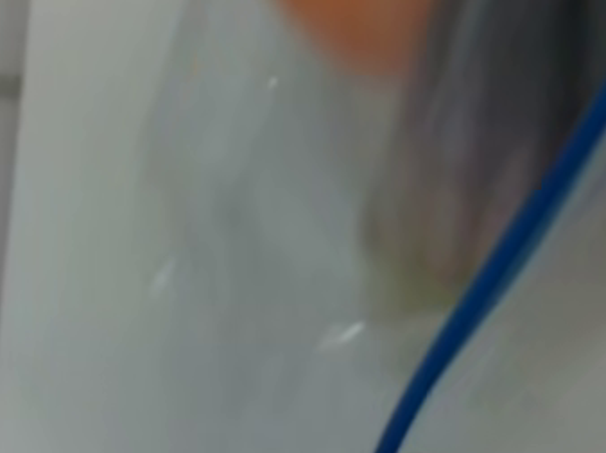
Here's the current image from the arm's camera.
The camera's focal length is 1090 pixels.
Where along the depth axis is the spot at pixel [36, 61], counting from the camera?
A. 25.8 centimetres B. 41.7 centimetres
B.
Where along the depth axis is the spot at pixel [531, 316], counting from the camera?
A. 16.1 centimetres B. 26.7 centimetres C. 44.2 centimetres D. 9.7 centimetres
B.
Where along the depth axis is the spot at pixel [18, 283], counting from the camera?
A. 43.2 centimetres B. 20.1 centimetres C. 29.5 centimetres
A.
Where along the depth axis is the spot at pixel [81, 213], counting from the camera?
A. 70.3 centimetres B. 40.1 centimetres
B.
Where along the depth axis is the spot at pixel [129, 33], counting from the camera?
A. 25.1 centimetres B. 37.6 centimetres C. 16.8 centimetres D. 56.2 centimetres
B.
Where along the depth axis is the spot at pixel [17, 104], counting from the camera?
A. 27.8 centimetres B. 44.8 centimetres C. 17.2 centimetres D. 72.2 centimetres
B.
